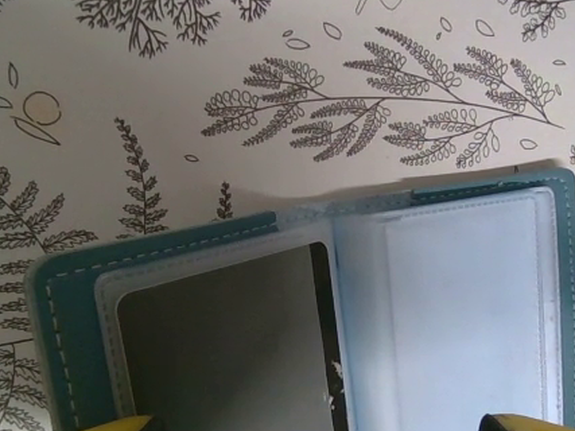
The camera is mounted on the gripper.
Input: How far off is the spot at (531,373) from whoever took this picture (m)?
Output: 0.152 metres
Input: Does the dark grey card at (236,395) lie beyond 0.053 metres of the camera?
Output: yes
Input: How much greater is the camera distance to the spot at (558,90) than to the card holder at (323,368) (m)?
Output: 0.034 metres
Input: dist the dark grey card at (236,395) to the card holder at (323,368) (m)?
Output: 0.025 metres
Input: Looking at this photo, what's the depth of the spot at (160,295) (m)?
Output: 0.099 metres
